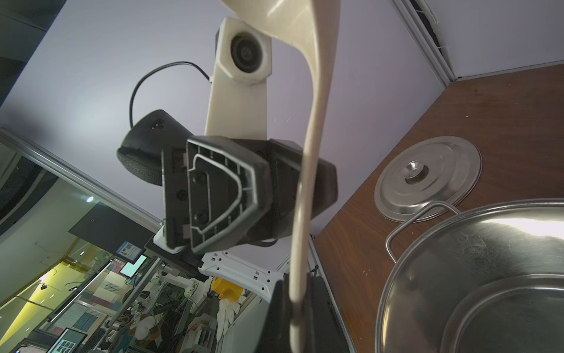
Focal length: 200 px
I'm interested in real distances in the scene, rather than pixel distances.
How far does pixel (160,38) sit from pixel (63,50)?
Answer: approximately 266 millimetres
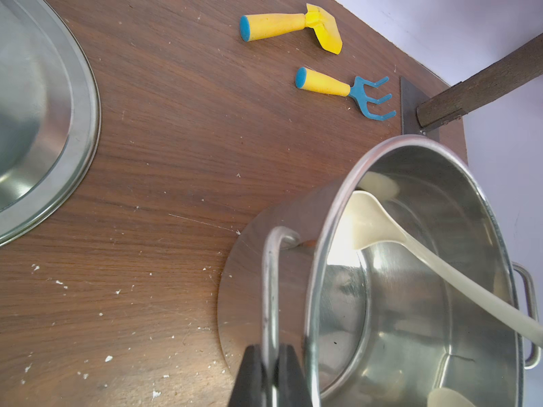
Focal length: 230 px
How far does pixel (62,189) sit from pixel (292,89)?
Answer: approximately 314 millimetres
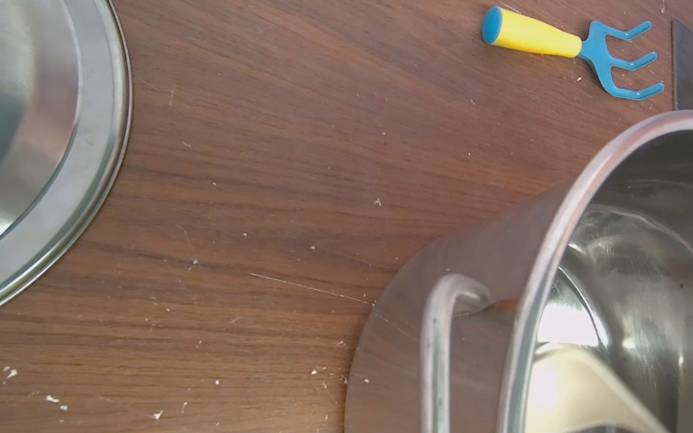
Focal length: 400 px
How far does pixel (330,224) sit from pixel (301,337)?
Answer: approximately 71 millimetres
